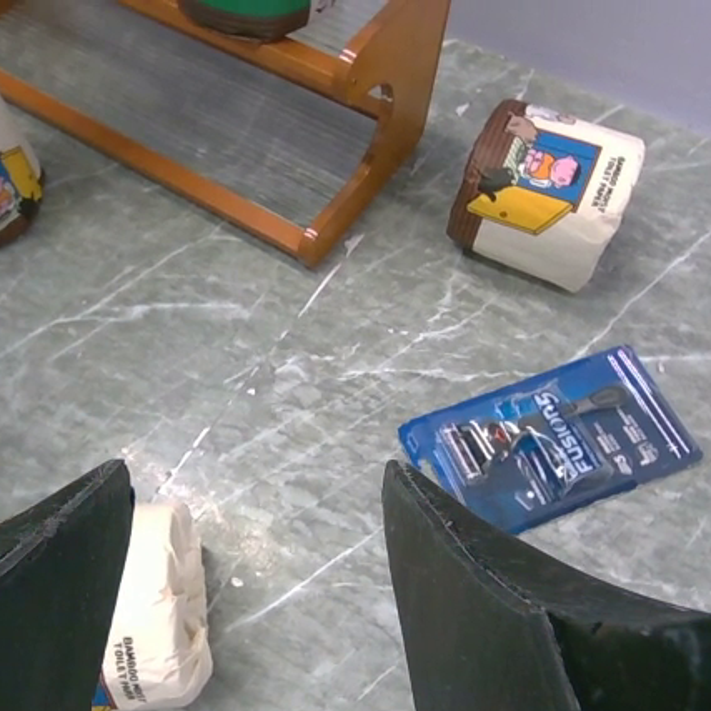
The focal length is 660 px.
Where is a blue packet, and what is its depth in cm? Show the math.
Pixel: (561, 440)
Edge pixels: (526, 378), (574, 510)
Apparent span = √((574 - 526)² + (510 - 378)²) = 140 px
Actual span ≈ 10.2 cm
Depth = focal length × actual span / apparent span = 660 × 10.2 / 140 = 48.1 cm
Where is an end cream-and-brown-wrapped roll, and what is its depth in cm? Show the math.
Pixel: (551, 175)
Edge pixels: (469, 162), (620, 220)
Apparent span = √((620 - 469)² + (220 - 162)²) = 162 px
Actual span ≈ 11.1 cm
Depth = focal length × actual span / apparent span = 660 × 11.1 / 162 = 45.2 cm
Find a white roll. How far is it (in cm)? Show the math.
Pixel: (159, 661)
Edge pixels: (147, 709), (189, 514)
Apparent span = √((189 - 147)² + (709 - 514)²) = 199 px
Actual span ≈ 10.7 cm
Depth = focal length × actual span / apparent span = 660 × 10.7 / 199 = 35.5 cm
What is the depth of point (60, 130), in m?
0.628
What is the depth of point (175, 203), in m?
0.587
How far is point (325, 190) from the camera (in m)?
0.587
